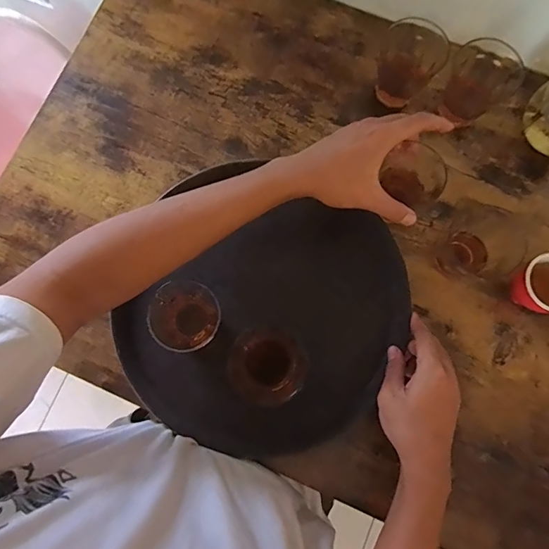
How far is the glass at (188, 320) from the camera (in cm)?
45.4
